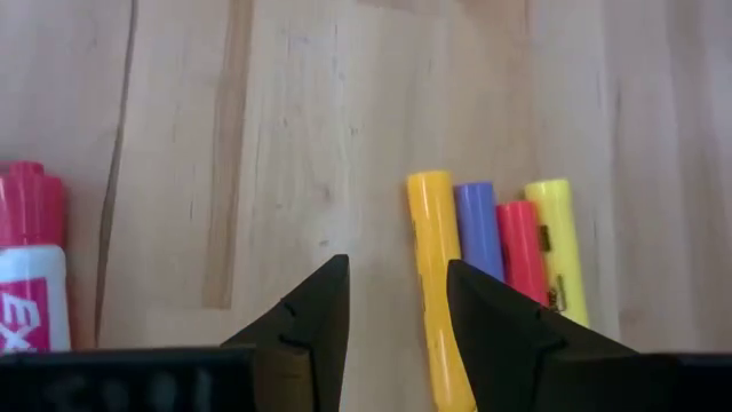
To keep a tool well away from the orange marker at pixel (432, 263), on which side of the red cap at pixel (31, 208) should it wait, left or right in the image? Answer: left
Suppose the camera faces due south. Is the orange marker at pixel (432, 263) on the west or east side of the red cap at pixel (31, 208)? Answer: west
